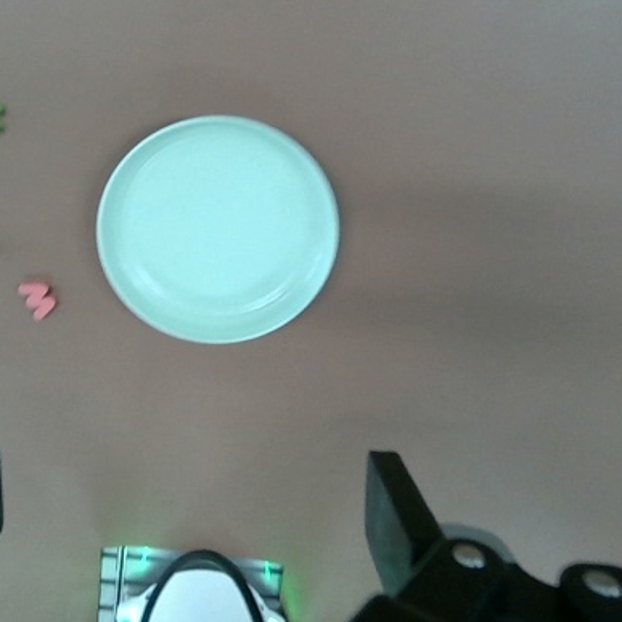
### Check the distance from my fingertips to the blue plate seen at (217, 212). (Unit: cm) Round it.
38cm.

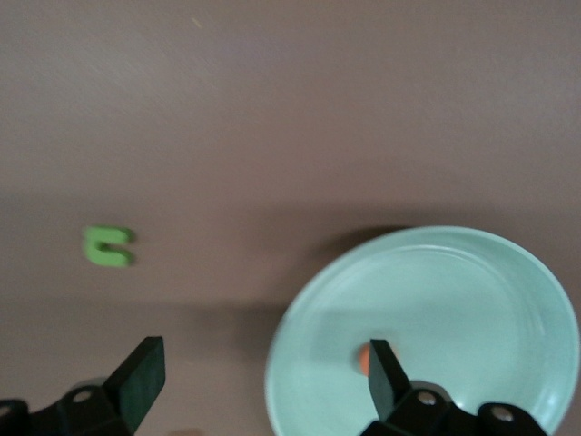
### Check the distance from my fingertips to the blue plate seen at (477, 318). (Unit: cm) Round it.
15cm.

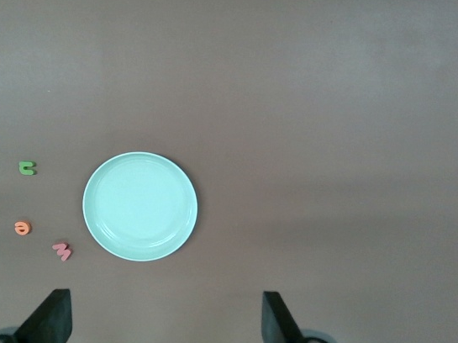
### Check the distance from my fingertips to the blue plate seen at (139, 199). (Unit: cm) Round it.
43cm.

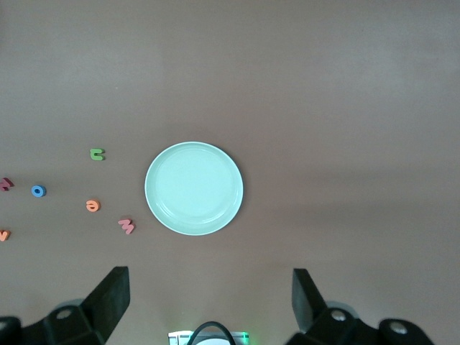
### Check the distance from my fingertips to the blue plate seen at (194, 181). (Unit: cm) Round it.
43cm.

